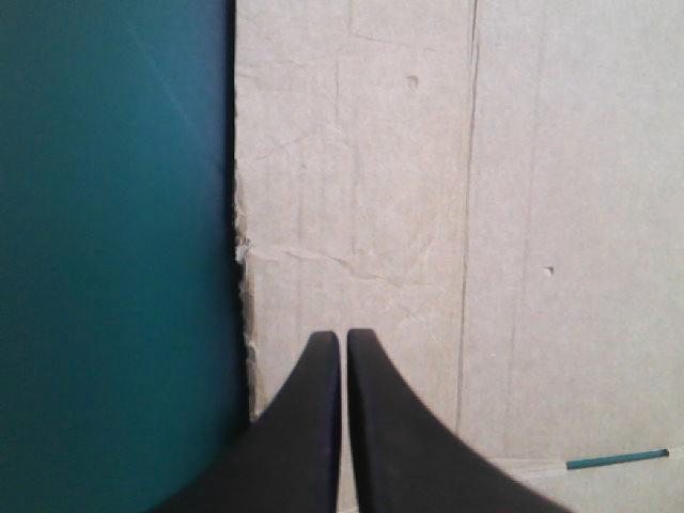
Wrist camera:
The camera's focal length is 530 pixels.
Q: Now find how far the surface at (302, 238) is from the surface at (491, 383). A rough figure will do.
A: 4 inches
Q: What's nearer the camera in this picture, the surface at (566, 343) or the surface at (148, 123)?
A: the surface at (148, 123)
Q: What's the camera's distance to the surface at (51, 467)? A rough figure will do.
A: 8 inches
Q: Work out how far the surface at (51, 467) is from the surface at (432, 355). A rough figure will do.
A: 6 inches
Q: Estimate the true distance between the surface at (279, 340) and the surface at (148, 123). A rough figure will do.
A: 4 inches
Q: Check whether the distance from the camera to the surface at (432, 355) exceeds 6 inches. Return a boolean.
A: true
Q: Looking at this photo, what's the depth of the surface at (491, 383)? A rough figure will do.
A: 10 inches
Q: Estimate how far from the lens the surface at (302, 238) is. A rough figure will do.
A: 9 inches
